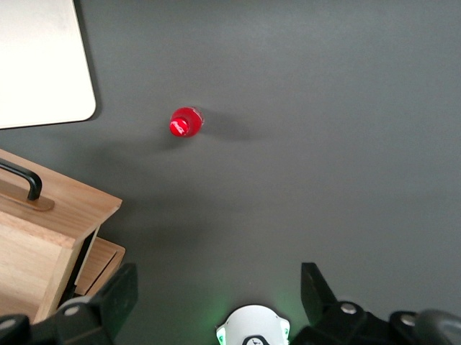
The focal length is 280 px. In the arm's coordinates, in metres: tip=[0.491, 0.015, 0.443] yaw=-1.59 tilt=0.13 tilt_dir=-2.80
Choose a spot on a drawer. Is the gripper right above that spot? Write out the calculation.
Drawer: pixel (43, 230)
Going straight down, the gripper lands at: (220, 145)
Error right in the image ≈ -0.194 m
Error up in the image ≈ -0.043 m
Image right, in the arm's axes = (cos(yaw), sin(yaw)) = (cos(-1.59), sin(-1.59)) = (-0.019, -1.000)
Image up, in the arm's axes = (-sin(yaw), cos(yaw)) = (1.000, -0.019)
Move = error right * image right + error up * image up = -0.194 * (-0.019, -1.000) + (-0.043) * (1.000, -0.019) = (-0.039, 0.195) m
New position = tip + move = (0.491, 0.015) + (-0.039, 0.195) = (0.452, 0.210) m
Distance to move = sqrt((-0.039)^2 + 0.195^2) = 0.199 m
Lined up (within 0.02 m)? 0.199 >= 0.02, so no
